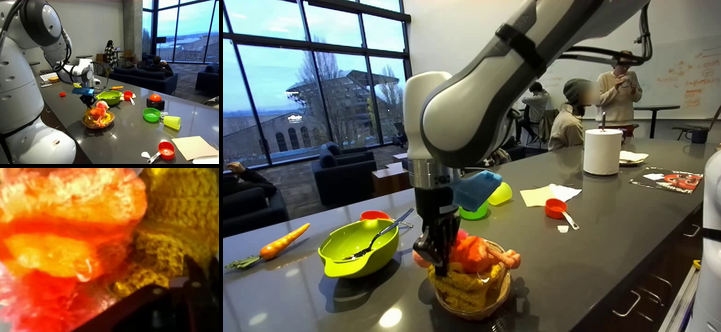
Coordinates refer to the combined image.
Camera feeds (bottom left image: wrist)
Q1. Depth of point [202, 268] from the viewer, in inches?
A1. Its depth is about 5.6 in.

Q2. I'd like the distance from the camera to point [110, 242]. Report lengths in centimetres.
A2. Looks like 16.9 cm.

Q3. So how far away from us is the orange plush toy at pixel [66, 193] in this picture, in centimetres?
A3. Roughly 17.0 cm from the viewpoint.

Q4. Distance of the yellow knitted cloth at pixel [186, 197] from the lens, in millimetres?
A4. Estimated at 173 mm.

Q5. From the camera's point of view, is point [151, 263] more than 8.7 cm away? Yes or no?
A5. yes

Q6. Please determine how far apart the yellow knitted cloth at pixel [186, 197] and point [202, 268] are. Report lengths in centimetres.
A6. Roughly 5.3 cm in a straight line.

